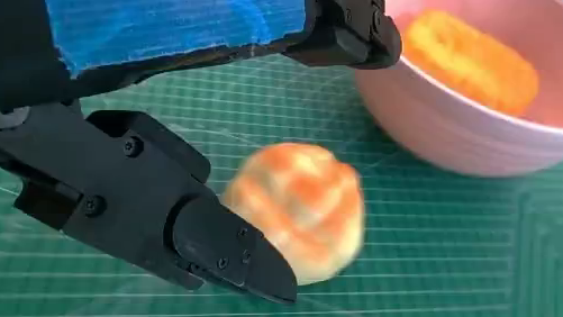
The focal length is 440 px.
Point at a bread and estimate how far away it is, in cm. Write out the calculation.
Position in the image: (301, 196)
Opposite edges: (256, 151), (354, 257)
Span in the image = sqrt((354 - 256)^2 + (257 - 151)^2) = 144 px
True span ≈ 7.2 cm
Distance = focal length * true span / span in the image = 440 * 7.2 / 144 = 22.0 cm
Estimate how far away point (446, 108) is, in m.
0.229
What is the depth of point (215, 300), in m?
0.215
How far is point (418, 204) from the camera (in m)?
0.288
